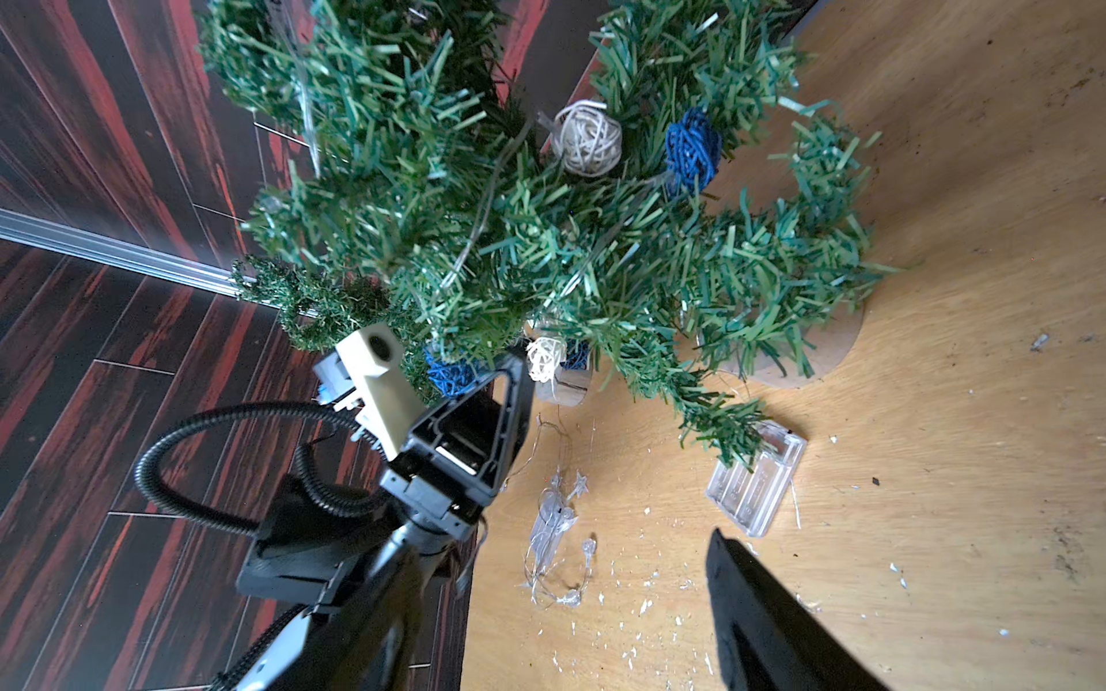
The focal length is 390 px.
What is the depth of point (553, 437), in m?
0.625
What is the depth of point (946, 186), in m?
0.243
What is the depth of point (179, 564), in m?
0.664
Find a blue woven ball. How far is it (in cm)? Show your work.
Position in the image: (693, 142)
Opposite edges: (674, 123), (713, 178)
Span in the image = sqrt((713 - 674)^2 + (178 - 123)^2) = 67 px
Actual span: about 2.6 cm
Distance from the camera = focal length * actual span / span in the image = 390 * 2.6 / 67 = 15.1 cm
